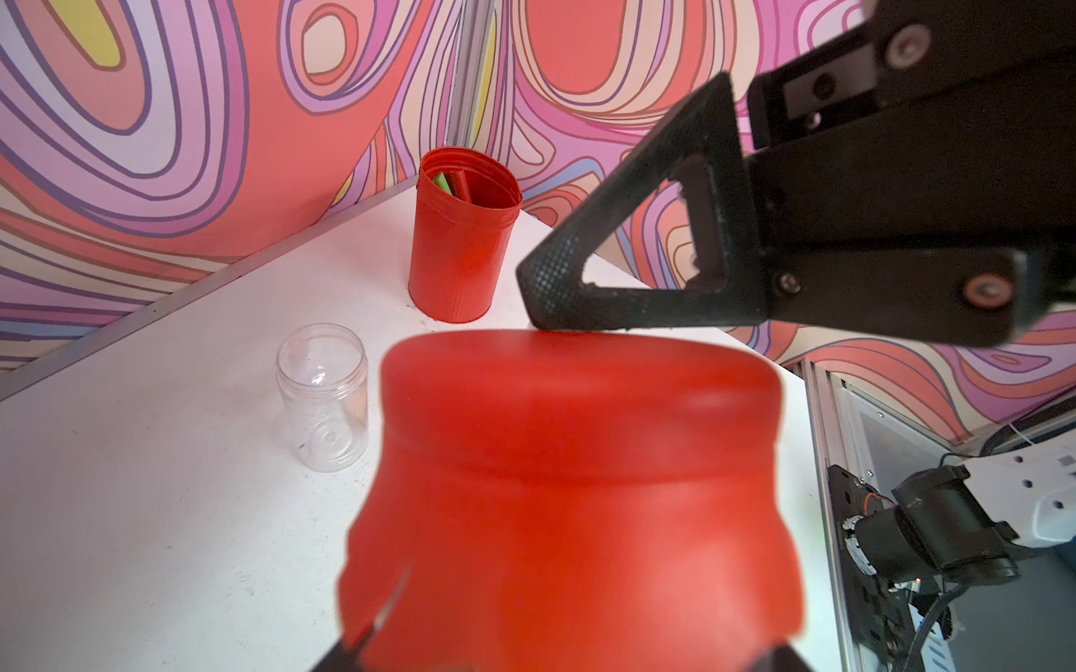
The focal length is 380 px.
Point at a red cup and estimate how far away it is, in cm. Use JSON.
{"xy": [461, 232], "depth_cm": 36.8}
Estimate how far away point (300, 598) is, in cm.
25.9
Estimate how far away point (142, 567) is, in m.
0.24
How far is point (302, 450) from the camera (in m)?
0.30
